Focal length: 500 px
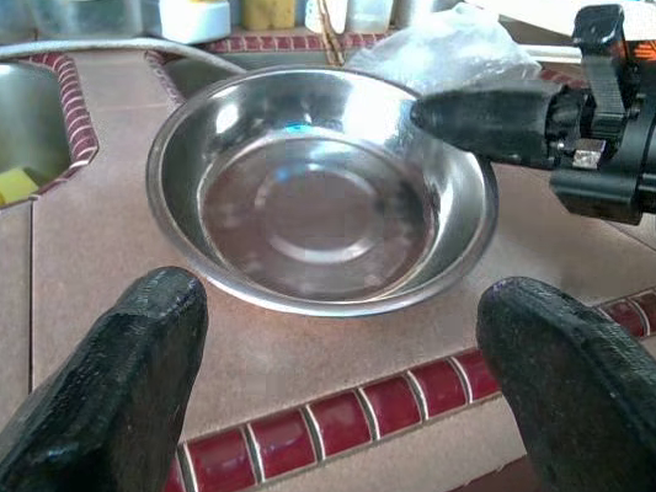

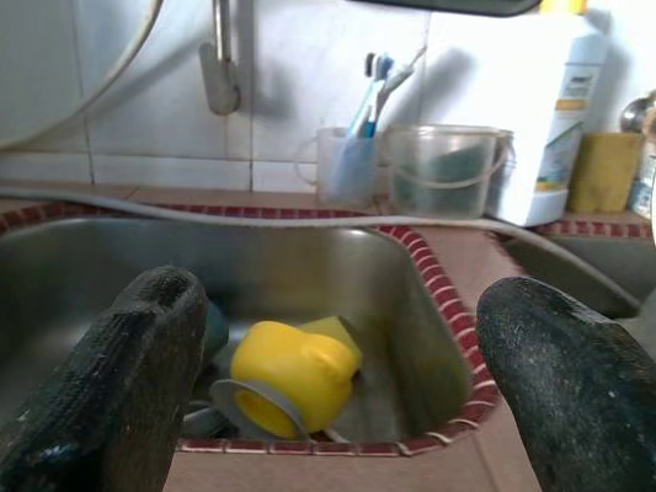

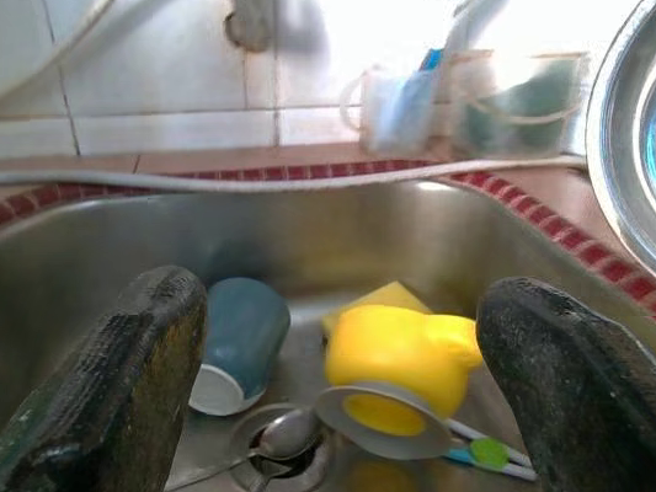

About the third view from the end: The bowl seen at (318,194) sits 236 millimeters from the camera.
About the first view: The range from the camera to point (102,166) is 277 millimeters.
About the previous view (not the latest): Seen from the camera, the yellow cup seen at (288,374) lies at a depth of 390 millimeters.
